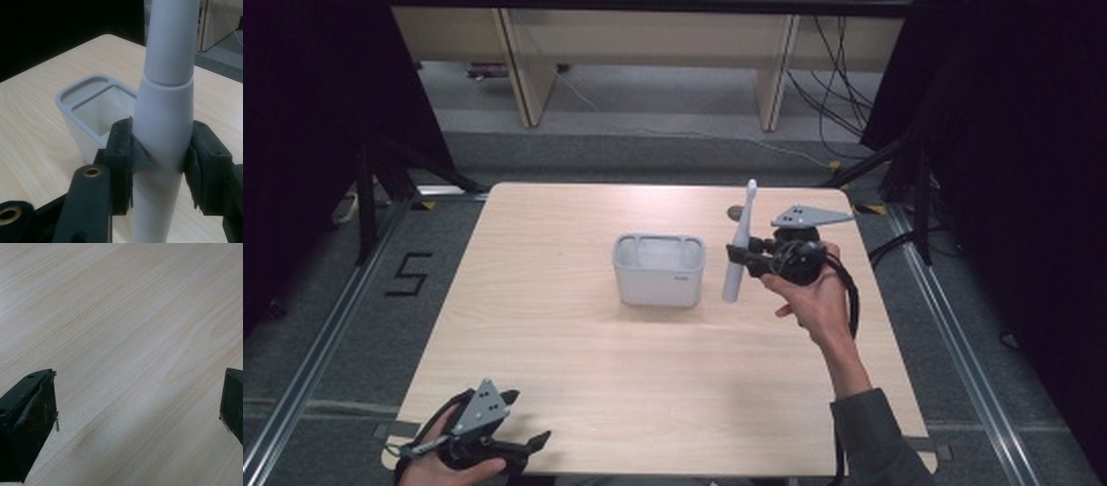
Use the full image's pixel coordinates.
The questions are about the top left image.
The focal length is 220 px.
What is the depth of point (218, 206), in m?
0.078
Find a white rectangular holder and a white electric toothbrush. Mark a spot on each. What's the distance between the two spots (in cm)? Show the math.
White rectangular holder: at (92, 108), depth: about 27.9 cm
White electric toothbrush: at (165, 110), depth: about 8.0 cm
Gap in the image plane: about 6.7 cm
Depth gap = 27.9 - 8.0 = 19.9 cm
Total distance = sqrt(gap in the image plane^2 + depth gap^2) = sqrt(6.7^2 + 19.9^2) = 21.0 cm
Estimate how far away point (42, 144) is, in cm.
36.2
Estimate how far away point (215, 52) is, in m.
1.795
